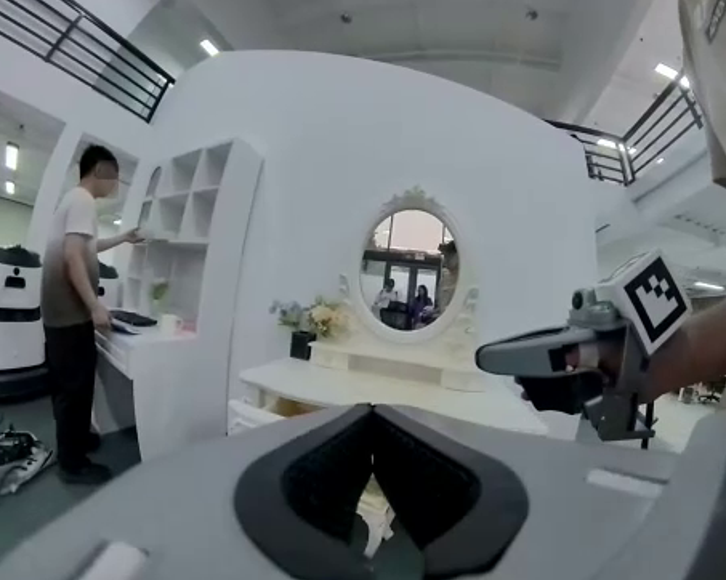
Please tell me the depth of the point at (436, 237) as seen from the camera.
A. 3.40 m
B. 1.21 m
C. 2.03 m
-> B
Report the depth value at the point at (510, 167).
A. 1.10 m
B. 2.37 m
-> A
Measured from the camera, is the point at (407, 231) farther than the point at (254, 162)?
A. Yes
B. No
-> B
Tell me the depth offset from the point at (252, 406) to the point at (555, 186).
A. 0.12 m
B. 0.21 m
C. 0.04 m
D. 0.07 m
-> B
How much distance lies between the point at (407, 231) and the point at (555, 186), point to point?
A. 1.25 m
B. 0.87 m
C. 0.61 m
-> B
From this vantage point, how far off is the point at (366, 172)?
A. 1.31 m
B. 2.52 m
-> A
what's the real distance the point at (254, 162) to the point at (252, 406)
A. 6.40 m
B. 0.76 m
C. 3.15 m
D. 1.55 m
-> D
